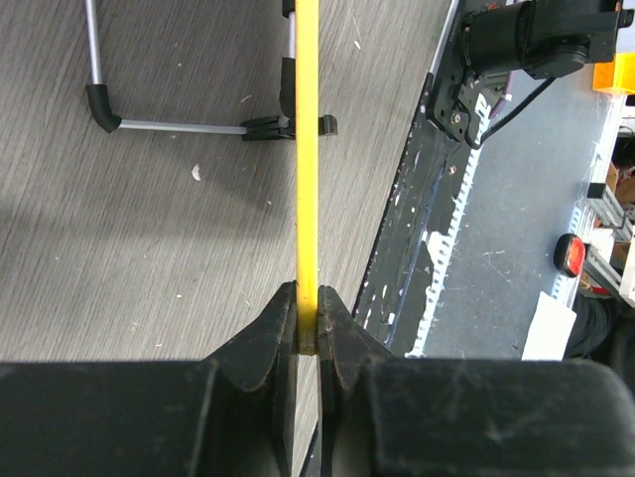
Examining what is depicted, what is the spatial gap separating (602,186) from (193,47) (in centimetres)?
76.5

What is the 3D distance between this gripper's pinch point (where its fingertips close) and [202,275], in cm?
16.7

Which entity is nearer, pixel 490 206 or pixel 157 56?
pixel 157 56

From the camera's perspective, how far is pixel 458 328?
53.5cm

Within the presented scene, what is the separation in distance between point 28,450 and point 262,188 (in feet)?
0.973

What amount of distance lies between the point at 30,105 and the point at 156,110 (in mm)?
66

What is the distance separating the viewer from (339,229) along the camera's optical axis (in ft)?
1.248

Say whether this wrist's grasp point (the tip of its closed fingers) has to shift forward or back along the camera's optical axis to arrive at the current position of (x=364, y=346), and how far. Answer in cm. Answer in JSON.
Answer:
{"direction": "back", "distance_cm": 6.0}

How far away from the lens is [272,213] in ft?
1.079

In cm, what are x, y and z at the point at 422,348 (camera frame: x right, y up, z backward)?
(11.9, -12.5, -48.7)

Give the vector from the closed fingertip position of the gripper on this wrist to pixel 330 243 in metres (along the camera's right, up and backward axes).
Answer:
(0.016, 0.014, -0.226)

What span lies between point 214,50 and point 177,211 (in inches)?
4.28

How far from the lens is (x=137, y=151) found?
0.844ft

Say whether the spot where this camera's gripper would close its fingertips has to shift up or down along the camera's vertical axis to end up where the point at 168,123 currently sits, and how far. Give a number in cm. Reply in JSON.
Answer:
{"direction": "up", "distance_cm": 9.0}

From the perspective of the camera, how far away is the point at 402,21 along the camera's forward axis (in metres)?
0.398

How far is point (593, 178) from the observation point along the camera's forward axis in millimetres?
789

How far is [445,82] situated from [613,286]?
0.733 m

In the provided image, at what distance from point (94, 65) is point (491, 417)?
0.864ft

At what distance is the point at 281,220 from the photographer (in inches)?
13.22

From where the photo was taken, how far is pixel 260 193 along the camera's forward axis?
32.0 cm

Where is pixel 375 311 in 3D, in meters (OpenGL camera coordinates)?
(0.058, -0.073, -0.427)

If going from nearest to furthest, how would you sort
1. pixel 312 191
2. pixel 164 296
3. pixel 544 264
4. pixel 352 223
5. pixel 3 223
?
pixel 312 191, pixel 3 223, pixel 164 296, pixel 352 223, pixel 544 264

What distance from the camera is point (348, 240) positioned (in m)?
0.390

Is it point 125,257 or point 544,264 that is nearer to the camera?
point 125,257

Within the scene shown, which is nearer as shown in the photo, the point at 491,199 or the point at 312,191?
the point at 312,191

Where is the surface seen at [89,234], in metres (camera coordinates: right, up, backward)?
(-0.132, 0.003, -0.246)

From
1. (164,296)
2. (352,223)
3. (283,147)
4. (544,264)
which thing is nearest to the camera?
(164,296)
